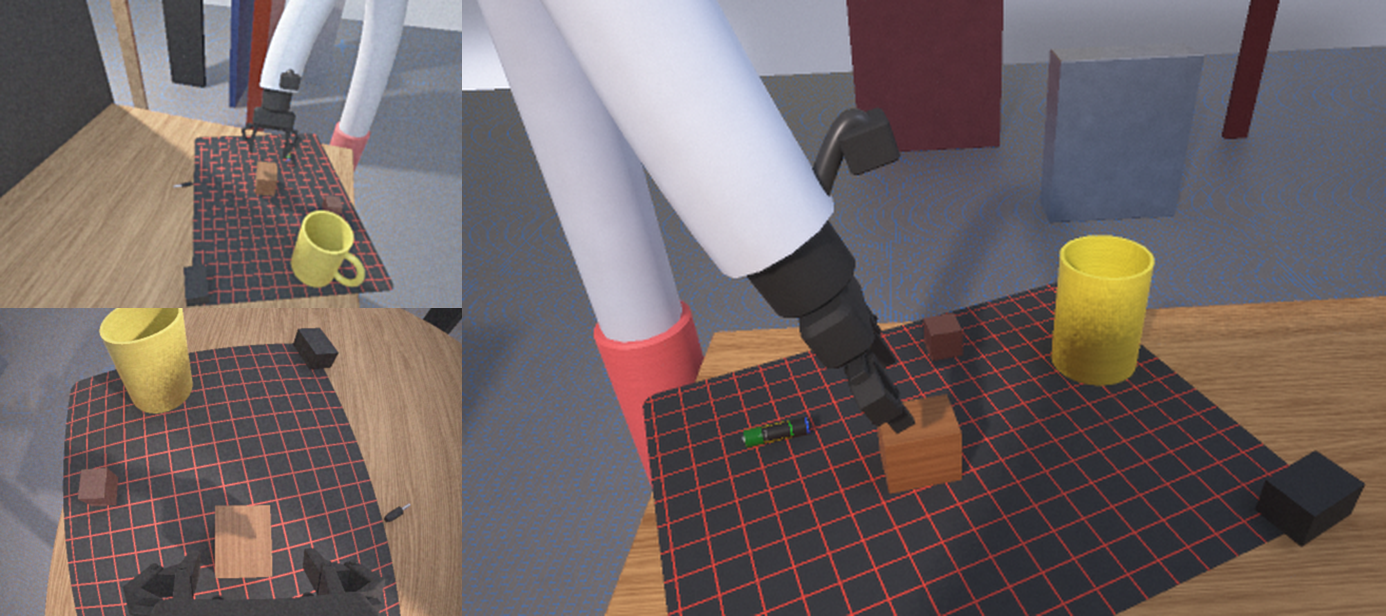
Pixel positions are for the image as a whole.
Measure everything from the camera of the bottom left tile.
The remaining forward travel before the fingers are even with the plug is 3.4 inches.
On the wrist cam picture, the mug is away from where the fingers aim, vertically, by 5.7 inches up.
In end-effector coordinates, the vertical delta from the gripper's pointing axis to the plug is 0.2 inches up.
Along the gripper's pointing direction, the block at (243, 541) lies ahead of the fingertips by 1.3 inches.
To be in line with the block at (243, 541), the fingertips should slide 0.2 inches to the left.
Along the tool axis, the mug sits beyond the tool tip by 2.2 inches.
